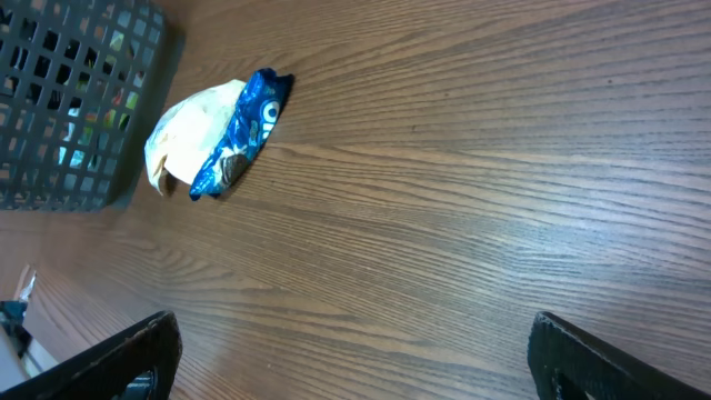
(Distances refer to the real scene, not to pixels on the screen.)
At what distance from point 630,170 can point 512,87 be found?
0.352ft

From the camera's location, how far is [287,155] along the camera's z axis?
42.9 cm

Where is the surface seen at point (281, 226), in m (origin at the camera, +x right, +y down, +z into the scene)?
(-0.081, 0.032, 0.413)

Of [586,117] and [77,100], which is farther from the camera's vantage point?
[77,100]

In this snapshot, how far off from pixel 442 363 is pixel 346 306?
10.3cm

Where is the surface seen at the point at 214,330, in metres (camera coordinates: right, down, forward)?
(-0.170, 0.164, 0.443)

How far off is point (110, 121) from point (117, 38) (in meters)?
0.122

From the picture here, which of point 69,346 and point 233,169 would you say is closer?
point 233,169

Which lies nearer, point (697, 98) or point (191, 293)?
point (697, 98)

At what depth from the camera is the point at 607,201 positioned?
24.9cm

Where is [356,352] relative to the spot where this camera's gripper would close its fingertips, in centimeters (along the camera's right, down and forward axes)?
(0.4, 10.8, 23.8)

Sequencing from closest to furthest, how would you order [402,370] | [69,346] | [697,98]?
1. [697,98]
2. [402,370]
3. [69,346]

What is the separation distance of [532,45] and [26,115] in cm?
59.9

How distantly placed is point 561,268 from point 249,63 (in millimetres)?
449

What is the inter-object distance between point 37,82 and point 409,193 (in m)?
0.500

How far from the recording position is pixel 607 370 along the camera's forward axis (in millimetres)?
66

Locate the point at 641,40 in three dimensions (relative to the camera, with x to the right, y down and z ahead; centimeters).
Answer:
(20.7, -11.3, 25.5)

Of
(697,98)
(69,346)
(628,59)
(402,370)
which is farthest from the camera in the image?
(69,346)

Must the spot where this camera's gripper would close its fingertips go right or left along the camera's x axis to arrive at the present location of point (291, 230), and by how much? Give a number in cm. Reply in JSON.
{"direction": "left", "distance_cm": 6.7}

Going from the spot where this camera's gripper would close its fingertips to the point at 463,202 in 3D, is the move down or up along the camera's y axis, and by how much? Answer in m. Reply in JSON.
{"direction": "up", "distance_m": 0.031}

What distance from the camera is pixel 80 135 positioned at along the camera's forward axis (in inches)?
20.46

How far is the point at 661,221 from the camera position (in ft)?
0.758

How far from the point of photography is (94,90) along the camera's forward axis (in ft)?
1.692

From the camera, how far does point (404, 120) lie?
13.75 inches

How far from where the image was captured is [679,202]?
0.748 feet

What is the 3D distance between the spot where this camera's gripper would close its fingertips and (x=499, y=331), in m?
0.219

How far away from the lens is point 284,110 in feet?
1.460
